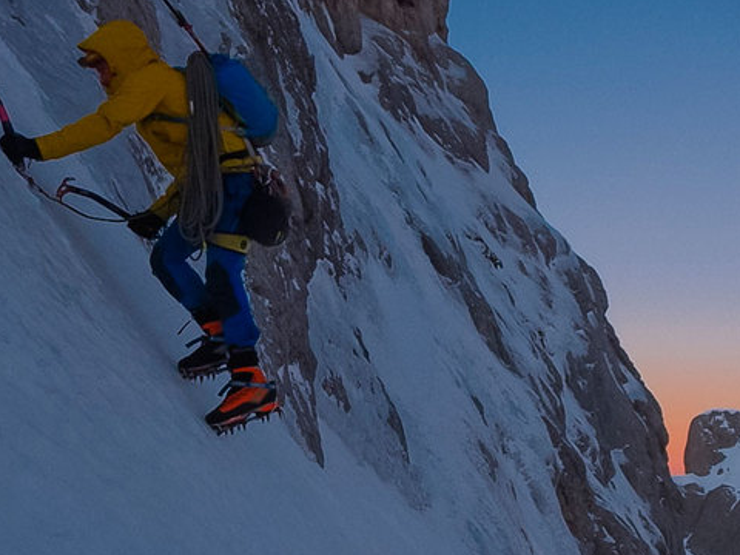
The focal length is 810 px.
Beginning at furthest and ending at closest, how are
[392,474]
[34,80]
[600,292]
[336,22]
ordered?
[600,292] → [336,22] → [392,474] → [34,80]

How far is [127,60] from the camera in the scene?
4587 millimetres

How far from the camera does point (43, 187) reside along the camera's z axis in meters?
4.81

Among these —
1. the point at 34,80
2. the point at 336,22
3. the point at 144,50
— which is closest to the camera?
the point at 144,50

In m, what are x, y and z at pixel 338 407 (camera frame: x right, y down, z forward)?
(-0.35, 1.50, 9.41)

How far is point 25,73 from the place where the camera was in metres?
6.04

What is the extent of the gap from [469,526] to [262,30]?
788 cm

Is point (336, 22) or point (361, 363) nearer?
point (361, 363)

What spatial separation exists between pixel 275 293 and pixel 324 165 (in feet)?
14.9

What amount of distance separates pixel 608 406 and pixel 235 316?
24013mm

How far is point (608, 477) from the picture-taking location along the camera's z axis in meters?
23.2

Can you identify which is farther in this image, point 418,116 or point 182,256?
point 418,116

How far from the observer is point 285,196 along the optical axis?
501cm

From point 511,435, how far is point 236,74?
503 inches

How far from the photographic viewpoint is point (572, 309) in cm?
2930

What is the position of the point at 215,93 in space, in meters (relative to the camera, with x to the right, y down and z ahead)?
(-0.83, -0.99, 4.56)

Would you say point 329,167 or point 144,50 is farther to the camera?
point 329,167

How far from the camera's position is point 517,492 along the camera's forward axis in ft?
49.0

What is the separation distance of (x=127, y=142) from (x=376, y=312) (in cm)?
650

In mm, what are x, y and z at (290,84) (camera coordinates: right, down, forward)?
(-1202, -2992, 12932)

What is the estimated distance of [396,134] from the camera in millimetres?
23493

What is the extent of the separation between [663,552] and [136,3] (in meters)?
22.4

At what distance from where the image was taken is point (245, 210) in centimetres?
481
